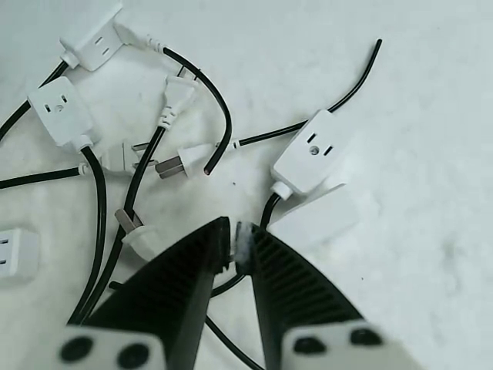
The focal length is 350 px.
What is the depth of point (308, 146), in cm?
20.4
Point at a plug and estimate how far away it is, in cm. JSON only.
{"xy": [57, 103], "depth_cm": 23.4}
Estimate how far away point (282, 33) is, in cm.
25.8
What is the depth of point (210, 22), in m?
0.269
